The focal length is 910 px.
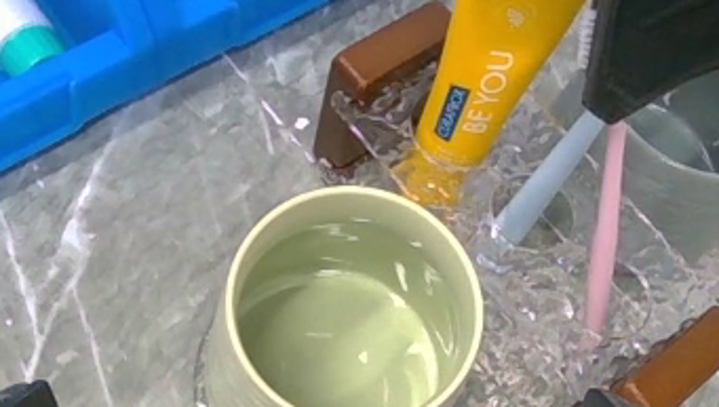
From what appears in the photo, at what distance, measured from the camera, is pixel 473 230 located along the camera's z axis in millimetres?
377

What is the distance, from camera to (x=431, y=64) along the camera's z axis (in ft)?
1.29

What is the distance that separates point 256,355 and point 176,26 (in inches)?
5.68

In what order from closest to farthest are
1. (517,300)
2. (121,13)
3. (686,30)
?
(686,30), (121,13), (517,300)

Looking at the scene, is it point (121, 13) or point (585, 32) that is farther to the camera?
point (585, 32)

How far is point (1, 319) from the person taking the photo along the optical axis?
382 mm

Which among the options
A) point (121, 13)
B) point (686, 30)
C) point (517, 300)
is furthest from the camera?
point (517, 300)

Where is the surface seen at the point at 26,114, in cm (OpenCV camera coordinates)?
(-13.7, -3.6, 37.7)

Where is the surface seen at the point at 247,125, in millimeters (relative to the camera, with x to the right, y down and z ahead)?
(-54, -37, 445)

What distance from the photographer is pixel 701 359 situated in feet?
1.10

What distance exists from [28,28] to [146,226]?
0.332 ft

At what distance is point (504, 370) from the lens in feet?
1.33

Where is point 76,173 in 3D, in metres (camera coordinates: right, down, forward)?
(-0.129, -0.013, 0.419)

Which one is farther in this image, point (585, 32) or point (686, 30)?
point (585, 32)

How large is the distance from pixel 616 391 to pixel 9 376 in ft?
0.80

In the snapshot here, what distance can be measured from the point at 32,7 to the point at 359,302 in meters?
0.20

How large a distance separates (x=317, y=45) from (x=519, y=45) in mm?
168

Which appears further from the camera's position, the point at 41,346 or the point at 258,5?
the point at 258,5

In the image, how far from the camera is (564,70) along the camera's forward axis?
491 millimetres

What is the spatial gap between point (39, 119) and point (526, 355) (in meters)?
0.23

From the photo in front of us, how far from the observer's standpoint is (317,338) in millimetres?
394

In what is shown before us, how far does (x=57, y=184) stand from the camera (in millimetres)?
416

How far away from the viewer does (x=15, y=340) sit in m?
0.38
